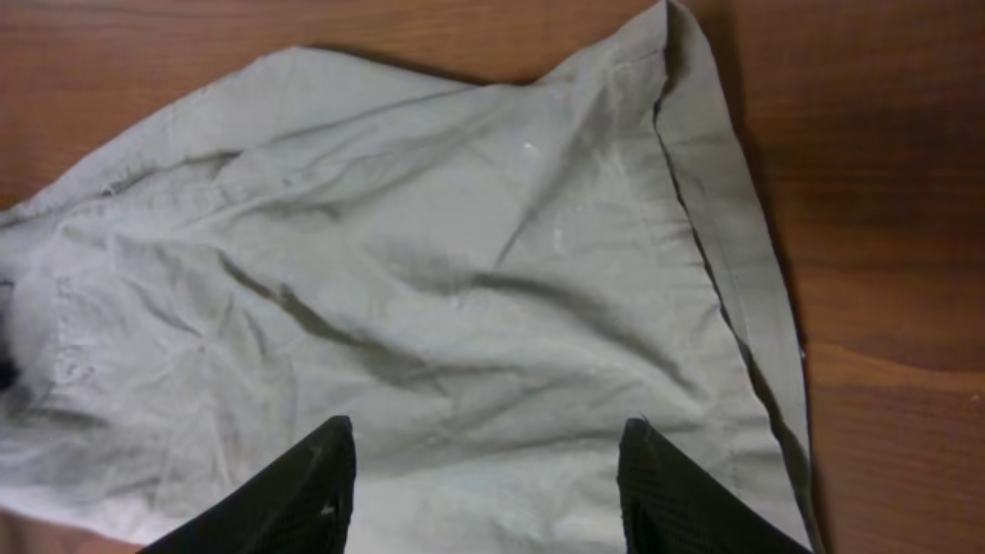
[request] hmm, the cloth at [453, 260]... left of my hand or right? Tell me briefly.
[reply] Looks like left.
[request] How far ahead along the tool axis is the cloth from the TCP? Answer in cm. A rough figure will do. Tell me briefly.
[reply] 17 cm.
